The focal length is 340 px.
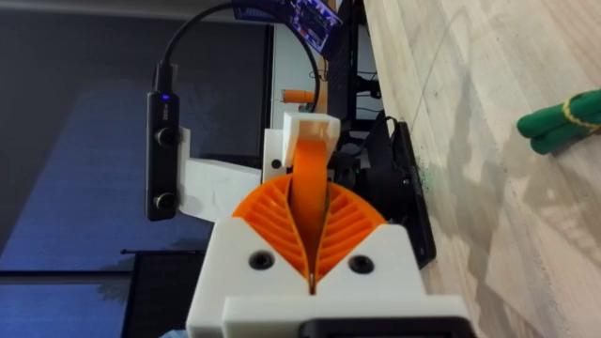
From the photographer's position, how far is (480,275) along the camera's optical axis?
0.308 meters

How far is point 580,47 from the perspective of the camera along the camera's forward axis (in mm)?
212

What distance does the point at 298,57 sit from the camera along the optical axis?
2408 mm

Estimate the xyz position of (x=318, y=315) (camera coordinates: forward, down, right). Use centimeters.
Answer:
(9.0, 4.0, 0.4)

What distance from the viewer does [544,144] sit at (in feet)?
0.716

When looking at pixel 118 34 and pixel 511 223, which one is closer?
pixel 511 223

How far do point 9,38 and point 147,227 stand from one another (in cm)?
155.3

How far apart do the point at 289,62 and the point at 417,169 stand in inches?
82.29

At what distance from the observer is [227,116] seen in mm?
2274

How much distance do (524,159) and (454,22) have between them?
0.602 feet

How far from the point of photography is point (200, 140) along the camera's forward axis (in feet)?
7.297

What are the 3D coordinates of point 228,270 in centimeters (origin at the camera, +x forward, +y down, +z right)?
(11.0, 3.4, -2.4)

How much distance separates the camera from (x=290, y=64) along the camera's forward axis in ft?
7.843

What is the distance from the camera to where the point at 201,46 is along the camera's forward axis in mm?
2375

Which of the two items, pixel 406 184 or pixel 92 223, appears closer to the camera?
pixel 406 184

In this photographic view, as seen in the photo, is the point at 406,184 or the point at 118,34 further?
the point at 118,34

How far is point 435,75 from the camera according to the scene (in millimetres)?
405

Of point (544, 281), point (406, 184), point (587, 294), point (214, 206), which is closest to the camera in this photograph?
point (587, 294)

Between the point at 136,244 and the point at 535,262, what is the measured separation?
2.161 m

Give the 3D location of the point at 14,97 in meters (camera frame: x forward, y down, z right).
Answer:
(2.143, -0.420, -1.813)

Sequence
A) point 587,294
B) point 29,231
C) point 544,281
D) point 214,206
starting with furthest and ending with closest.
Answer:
point 29,231, point 214,206, point 544,281, point 587,294

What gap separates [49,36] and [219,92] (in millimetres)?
1167

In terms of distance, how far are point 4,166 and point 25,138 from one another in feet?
0.656
